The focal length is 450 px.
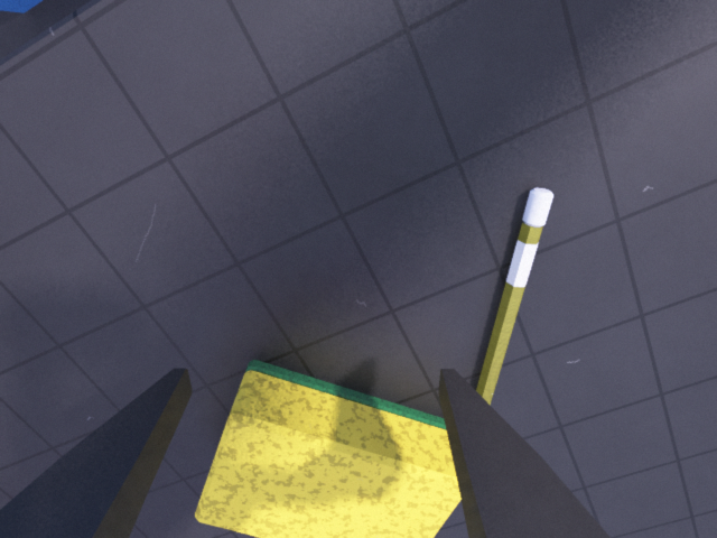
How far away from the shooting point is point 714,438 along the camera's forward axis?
8.15 inches

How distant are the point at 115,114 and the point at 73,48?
2.1cm

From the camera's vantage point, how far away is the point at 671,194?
0.158 m

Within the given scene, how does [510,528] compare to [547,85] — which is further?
[547,85]

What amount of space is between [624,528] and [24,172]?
31.6cm

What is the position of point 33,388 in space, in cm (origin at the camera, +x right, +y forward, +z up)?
(-14.4, 20.0, -5.3)

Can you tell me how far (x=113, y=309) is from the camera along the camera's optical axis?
181 mm

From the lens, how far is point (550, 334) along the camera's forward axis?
0.184 metres

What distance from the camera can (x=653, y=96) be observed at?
144 mm

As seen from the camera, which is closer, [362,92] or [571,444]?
[362,92]

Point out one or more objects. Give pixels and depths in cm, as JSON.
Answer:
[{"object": "pencil", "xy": [514, 288], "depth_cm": 16.6}, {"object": "sponge", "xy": [326, 463], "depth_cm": 16.9}]

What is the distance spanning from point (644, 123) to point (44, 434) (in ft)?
0.915

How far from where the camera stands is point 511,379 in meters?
0.194

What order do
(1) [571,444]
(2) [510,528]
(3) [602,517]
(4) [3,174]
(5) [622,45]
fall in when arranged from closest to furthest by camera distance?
1. (2) [510,528]
2. (5) [622,45]
3. (4) [3,174]
4. (1) [571,444]
5. (3) [602,517]

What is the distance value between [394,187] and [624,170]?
0.078 meters

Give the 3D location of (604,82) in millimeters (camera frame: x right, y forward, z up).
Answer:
(77, 142, 59)

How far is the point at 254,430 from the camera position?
163mm

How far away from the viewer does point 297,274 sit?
0.173 metres
